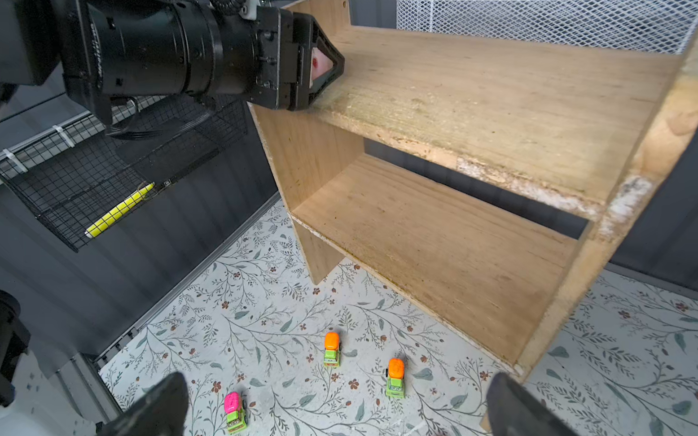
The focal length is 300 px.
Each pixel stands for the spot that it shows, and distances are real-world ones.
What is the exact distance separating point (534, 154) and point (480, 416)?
43.1 centimetres

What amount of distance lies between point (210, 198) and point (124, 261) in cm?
23.5

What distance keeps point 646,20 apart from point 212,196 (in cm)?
82.9

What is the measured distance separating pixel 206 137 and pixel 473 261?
538 mm

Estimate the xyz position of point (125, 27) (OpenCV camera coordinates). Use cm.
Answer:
(-12.5, -10.0, 16.3)

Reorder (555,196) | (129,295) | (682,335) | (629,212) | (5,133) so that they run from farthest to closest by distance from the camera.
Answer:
(129,295) → (682,335) → (5,133) → (555,196) → (629,212)

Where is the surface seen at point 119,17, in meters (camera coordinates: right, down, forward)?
(-0.127, -0.104, 0.161)

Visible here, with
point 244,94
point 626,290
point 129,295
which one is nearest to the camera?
point 244,94

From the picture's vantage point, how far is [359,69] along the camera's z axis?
343mm

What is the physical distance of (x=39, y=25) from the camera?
0.491 feet

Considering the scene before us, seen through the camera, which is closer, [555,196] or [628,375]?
[555,196]

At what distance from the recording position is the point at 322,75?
280 millimetres

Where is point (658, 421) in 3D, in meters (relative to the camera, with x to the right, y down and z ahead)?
(0.435, 0.268, 0.444)

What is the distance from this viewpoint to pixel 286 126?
44.4 centimetres

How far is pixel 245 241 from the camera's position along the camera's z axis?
0.792 metres

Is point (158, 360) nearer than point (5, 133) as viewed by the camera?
No

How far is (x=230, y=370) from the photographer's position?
1.865 feet

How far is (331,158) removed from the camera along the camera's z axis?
54.5 cm

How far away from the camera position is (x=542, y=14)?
1.159 ft

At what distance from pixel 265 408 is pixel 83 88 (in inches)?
20.19

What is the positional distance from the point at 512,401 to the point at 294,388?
1.726 feet

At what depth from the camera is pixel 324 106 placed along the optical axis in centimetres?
29.4

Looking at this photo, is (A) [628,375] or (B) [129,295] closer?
(A) [628,375]
